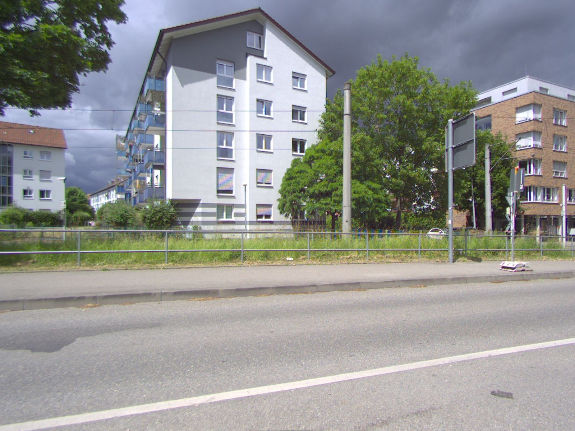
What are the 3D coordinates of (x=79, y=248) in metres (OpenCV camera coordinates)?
(-5.44, 0.82, 9.33)

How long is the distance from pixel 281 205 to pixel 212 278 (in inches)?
751

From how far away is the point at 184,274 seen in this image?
7.70 m

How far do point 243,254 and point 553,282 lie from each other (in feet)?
26.8

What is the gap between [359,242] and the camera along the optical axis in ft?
40.6

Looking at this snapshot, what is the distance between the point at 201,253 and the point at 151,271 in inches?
96.2

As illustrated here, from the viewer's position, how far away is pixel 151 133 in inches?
1412

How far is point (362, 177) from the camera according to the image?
82.9ft

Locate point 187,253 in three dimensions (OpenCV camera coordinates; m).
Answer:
(-2.90, 1.04, 10.25)

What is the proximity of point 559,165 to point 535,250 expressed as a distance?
3226cm

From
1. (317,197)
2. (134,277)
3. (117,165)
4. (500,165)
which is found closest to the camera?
(134,277)

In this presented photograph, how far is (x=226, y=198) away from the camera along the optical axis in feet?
90.6

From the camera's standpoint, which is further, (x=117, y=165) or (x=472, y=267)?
(x=117, y=165)

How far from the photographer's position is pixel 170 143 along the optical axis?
1013 inches

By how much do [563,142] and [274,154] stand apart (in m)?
33.6

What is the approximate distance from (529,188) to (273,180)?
91.3 feet

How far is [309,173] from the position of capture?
24.3 metres

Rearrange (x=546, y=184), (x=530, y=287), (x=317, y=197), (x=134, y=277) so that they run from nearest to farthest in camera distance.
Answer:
(x=134, y=277), (x=530, y=287), (x=317, y=197), (x=546, y=184)

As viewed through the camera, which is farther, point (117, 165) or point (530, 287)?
point (117, 165)

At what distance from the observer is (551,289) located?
771cm

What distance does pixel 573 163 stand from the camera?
133 ft

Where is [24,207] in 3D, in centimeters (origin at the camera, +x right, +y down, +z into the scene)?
(-3410, -101, 4642)

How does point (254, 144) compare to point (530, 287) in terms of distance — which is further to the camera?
point (254, 144)
